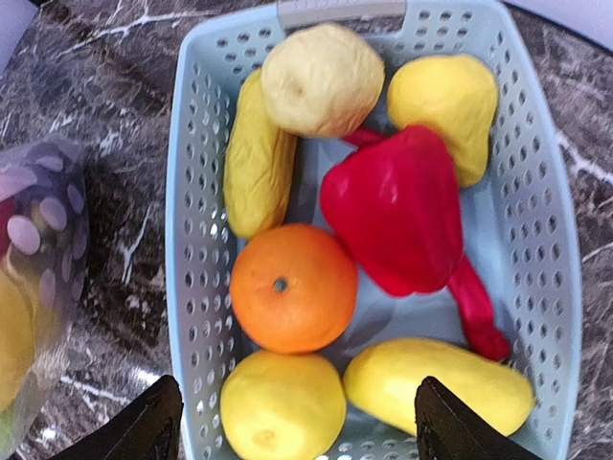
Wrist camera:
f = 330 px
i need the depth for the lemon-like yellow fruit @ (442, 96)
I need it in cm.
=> It's about 16.6 centimeters away.
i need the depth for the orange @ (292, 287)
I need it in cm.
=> It's about 15.9 centimeters away.
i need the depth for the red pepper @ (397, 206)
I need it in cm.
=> It's about 14.4 centimeters away.
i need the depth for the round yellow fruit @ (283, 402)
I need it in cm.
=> It's about 15.3 centimeters away.
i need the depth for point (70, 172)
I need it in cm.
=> It's about 22.5 centimeters away.
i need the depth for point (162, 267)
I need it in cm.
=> It's about 25.3 centimeters away.
